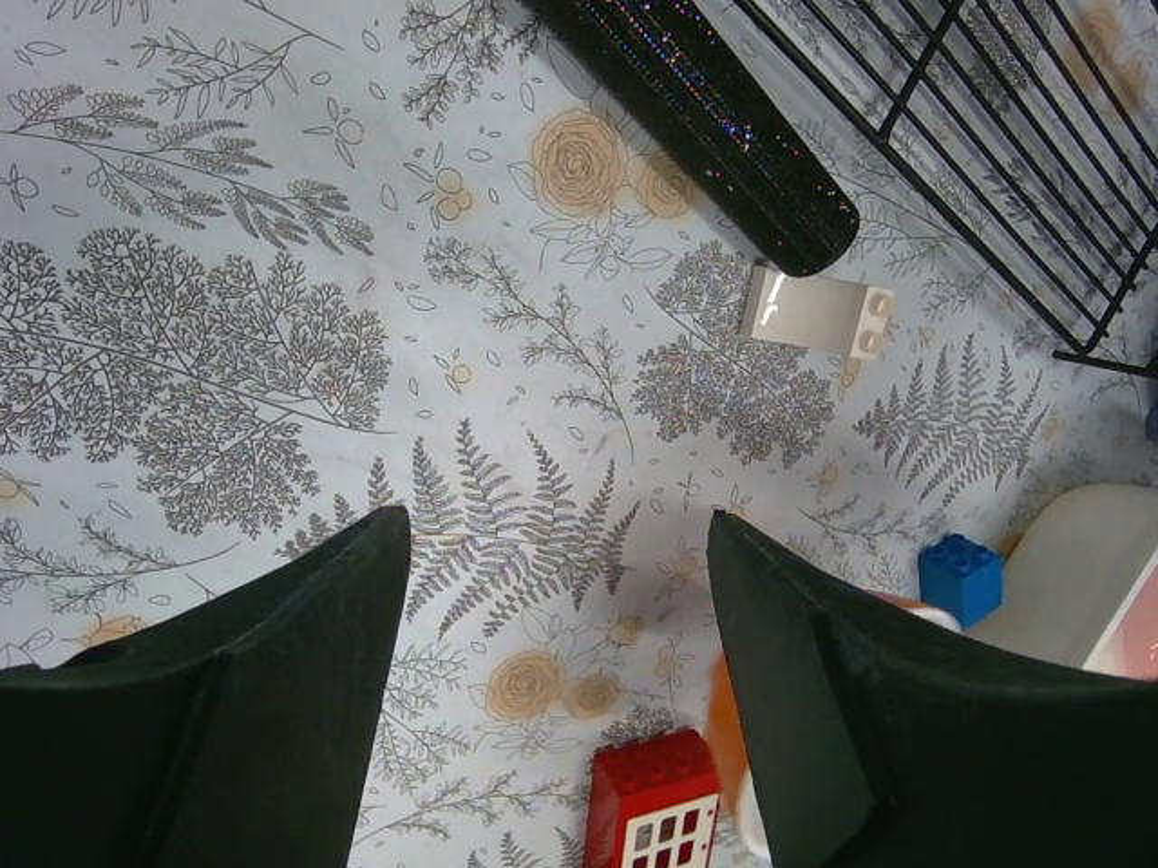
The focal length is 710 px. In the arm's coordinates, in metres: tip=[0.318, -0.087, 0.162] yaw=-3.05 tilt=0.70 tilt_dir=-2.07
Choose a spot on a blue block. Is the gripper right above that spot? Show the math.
Blue block: pixel (959, 570)
Spot straight below the gripper: (404, 384)
Offset right in the image: about 0.305 m
Offset up in the image: about -0.132 m
Image right, in the arm's axes = (cos(yaw), sin(yaw)) = (cos(-3.05), sin(-3.05)) = (-0.996, -0.091)
Image up, in the arm's axes = (-sin(yaw), cos(yaw)) = (0.091, -0.996)
Move = offset right * image right + offset up * image up = 0.305 * (-0.996, -0.091) + (-0.132) * (0.091, -0.996) = (-0.316, 0.104) m
New position = tip + move = (0.318, -0.087) + (-0.316, 0.104) = (0.002, 0.017) m
Length of the move = sqrt((-0.316)^2 + 0.104^2) = 0.333 m
Lined up (within 0.02 m)? 0.333 >= 0.02, so no
